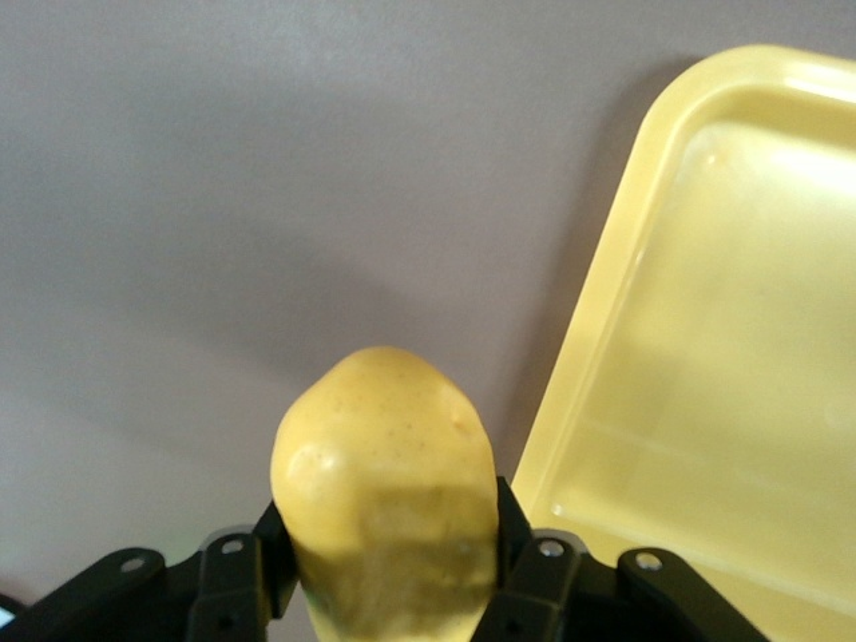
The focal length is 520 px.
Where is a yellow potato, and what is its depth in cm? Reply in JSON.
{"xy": [384, 475], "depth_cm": 11.3}
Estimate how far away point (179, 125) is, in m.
0.268
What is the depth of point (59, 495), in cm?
39.5
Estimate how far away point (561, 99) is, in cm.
22.0
